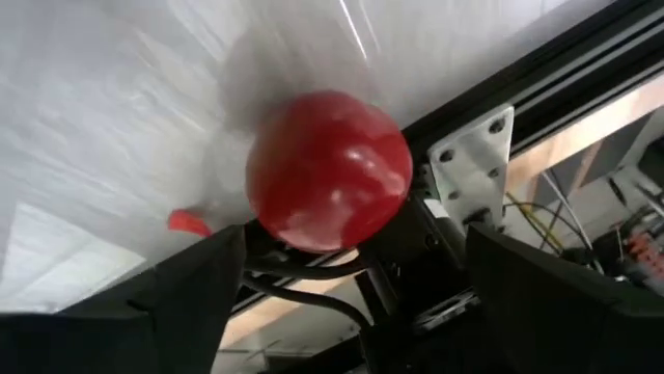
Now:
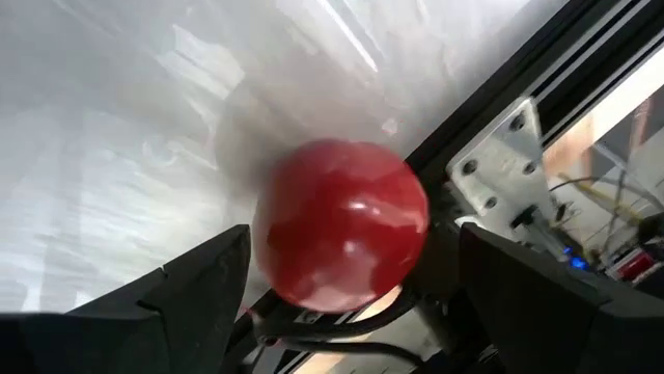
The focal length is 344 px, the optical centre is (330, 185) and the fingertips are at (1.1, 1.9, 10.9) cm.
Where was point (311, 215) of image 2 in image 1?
[311, 156]
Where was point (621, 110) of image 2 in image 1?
[580, 143]
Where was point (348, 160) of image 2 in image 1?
[353, 113]
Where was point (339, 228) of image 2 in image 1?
[333, 173]
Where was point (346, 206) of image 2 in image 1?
[344, 153]
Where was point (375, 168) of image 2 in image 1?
[376, 126]
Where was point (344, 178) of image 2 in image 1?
[349, 128]
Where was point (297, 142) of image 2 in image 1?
[305, 90]
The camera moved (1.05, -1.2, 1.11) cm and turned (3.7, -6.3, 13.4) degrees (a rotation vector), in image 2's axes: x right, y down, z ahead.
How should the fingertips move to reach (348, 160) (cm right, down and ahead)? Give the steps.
In image 1: (353, 113)
Lens distortion: small
Corrected for the turn = (353, 113) rotated by (-3.7, 6.3, -13.4) degrees = (376, 127)
Parallax in y = 127 - 160 = -33 px
Pixels from centre = 127 - 185 = -58 px
Depth = (focal length × move down - pixels from centre × move ahead) / parallax = (344 × (-1.2) - (-58) × 1.11) / (-33) = (-412.8 - (-64.38)) / (-33) = -348.42 / (-33) = 10.6 cm
Right of the camera = (x - centre x) × depth / focal length = (348 - 330) × 10.6 / 344 = 0.6 cm
Down from the camera = (y - centre y) × depth / focal length = (160 - 185) × 10.6 / 344 = -0.8 cm
From the fingertips = (right, down, depth) - fingertips = (0.6, -0.8, 10.6) - (1.1, 1.9, 10.9) = (-0.5, -2.7, -0.3) cm
Between the fingers? no
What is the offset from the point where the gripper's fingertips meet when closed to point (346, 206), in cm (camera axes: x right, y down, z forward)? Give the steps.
In image 1: (344, 153)
Lens distortion: small
Corrected for the turn = (344, 153) rotated by (-3.7, 6.3, -13.4) degrees = (376, 168)
Parallax in y = 168 - 206 = -38 px
Pixels from centre = 168 - 185 = -17 px
Depth = (focal length × move down - pixels from centre × move ahead) / parallax = (344 × (-1.2) - (-17) × 1.11) / (-38) = (-412.8 - (-18.87)) / (-38) = -393.93 / (-38) = 10.4 cm
Right of the camera = (x - centre x) × depth / focal length = (346 - 330) × 10.4 / 344 = 0.5 cm
Down from the camera = (y - centre y) × depth / focal length = (206 - 185) × 10.4 / 344 = 0.6 cm
From the fingertips = (right, down, depth) - fingertips = (0.5, 0.6, 10.4) - (1.1, 1.9, 10.9) = (-0.6, -1.3, -0.5) cm
Between the fingers? maybe
